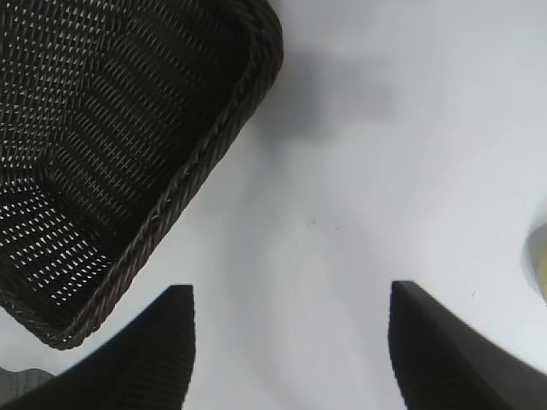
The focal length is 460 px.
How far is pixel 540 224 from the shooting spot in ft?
0.908

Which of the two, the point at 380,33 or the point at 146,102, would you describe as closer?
the point at 380,33

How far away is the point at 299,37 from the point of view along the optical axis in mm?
313

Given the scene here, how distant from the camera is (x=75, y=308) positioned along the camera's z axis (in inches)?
12.96

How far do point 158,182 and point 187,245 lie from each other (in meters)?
0.056

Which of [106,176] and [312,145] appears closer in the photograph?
[312,145]

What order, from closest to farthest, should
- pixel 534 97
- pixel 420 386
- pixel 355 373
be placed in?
pixel 420 386
pixel 534 97
pixel 355 373

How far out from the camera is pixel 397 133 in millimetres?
298

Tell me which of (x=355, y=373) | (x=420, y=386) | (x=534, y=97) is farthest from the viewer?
(x=355, y=373)

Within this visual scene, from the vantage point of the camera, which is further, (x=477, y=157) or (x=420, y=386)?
(x=477, y=157)

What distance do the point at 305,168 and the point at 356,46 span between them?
8.7cm

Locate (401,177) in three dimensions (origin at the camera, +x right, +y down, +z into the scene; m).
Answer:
(0.084, -0.018, 0.301)

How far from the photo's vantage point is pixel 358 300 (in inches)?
12.79

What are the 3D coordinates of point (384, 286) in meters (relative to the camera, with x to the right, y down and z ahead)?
(0.076, 0.056, 0.316)

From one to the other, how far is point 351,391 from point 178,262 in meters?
0.162

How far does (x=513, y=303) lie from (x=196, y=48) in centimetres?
27.4

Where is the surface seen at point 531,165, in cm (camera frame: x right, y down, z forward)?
(15.2, -2.4, 27.3)

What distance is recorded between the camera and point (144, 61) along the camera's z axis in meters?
0.353

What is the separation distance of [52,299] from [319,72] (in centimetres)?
24.3

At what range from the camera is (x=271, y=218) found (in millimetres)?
338

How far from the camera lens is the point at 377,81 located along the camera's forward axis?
29.8cm

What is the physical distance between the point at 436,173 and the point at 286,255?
4.66 inches

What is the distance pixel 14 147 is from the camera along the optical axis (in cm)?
35.4
